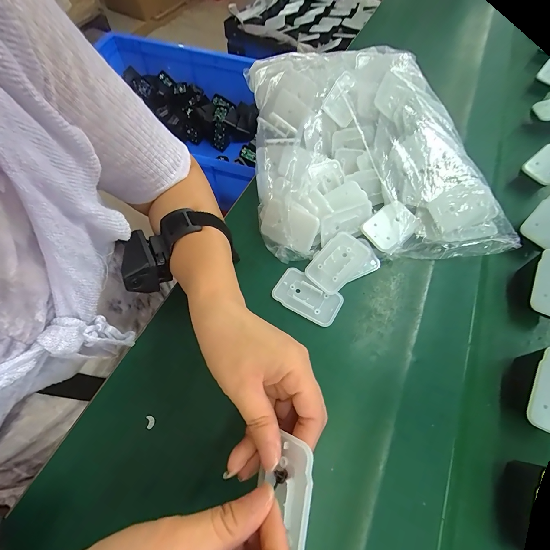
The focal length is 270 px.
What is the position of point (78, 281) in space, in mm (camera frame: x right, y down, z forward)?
(-143, 5, 198)

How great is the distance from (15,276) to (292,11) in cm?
104.0

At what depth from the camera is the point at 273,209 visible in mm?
309

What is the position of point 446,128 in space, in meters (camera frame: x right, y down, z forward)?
(0.196, -0.168, 0.311)

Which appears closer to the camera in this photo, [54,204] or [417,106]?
[54,204]

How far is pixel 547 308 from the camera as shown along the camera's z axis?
0.267 meters

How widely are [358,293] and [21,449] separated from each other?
13.74 inches

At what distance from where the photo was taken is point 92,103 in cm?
18.8

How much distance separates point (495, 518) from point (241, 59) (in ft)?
2.920

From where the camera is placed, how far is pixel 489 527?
216 millimetres

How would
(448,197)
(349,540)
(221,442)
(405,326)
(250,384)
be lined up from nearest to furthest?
(250,384) < (349,540) < (221,442) < (405,326) < (448,197)

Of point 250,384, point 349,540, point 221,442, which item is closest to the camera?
point 250,384

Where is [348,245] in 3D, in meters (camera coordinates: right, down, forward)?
(0.081, -0.033, 0.297)

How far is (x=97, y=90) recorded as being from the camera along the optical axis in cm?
19.0

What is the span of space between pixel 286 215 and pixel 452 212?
183mm

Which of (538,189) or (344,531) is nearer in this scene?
(344,531)

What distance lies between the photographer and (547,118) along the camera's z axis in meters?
0.393

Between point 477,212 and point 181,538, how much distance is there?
0.368 meters

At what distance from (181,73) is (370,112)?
1.981 feet

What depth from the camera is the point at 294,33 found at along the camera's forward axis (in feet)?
2.481

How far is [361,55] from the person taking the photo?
365mm

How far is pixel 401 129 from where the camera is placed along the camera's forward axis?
33.8cm

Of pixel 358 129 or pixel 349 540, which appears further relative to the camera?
pixel 358 129
